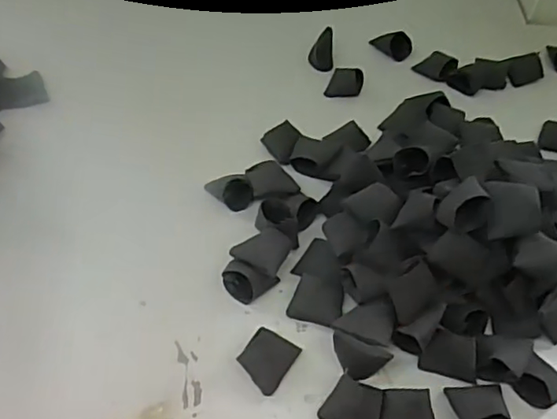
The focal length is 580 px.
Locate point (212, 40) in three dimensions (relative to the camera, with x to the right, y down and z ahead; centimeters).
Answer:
(-7.7, -19.9, 68.5)

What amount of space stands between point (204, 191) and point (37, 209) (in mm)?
146

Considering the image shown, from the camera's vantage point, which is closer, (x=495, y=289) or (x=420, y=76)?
(x=495, y=289)

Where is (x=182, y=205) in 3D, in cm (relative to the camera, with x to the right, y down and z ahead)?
(-8.6, -0.4, 52.2)

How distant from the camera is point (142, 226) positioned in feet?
1.656

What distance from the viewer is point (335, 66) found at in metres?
0.657

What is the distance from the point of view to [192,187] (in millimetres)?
537

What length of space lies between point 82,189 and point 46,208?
35 millimetres

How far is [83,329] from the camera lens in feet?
1.463

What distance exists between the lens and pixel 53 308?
455 millimetres

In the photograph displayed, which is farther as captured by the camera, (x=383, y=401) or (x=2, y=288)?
(x=2, y=288)

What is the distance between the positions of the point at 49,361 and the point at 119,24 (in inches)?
16.88

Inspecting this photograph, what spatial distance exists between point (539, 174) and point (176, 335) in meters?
0.309

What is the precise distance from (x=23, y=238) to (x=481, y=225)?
0.369 meters

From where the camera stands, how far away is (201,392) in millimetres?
421

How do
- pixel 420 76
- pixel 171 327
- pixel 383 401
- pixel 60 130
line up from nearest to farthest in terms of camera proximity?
pixel 383 401, pixel 171 327, pixel 60 130, pixel 420 76

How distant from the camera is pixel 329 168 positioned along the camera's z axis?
0.532 meters

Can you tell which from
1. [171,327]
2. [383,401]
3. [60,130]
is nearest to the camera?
[383,401]

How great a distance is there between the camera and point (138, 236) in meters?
0.498

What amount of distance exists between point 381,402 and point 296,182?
0.210 metres

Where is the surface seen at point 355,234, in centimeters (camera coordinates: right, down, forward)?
(6.2, 2.0, 46.6)

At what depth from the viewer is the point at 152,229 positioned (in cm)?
50.4
